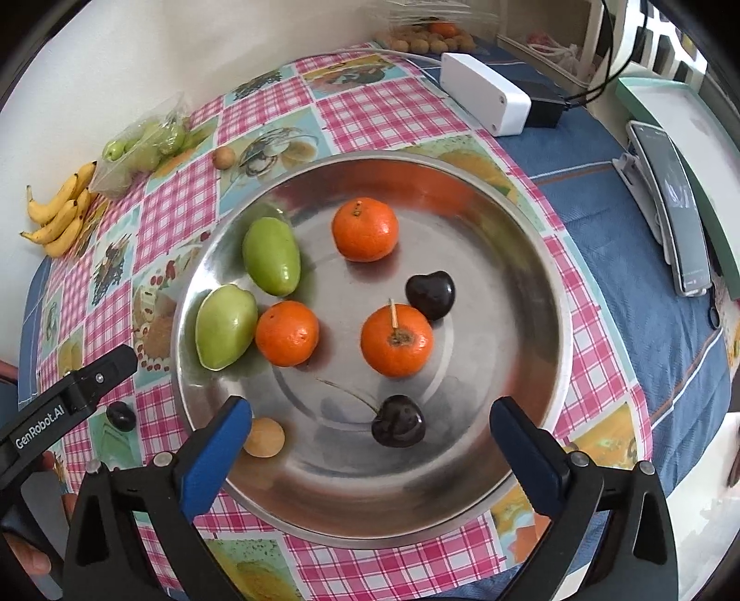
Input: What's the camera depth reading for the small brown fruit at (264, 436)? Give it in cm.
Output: 13.9 cm.
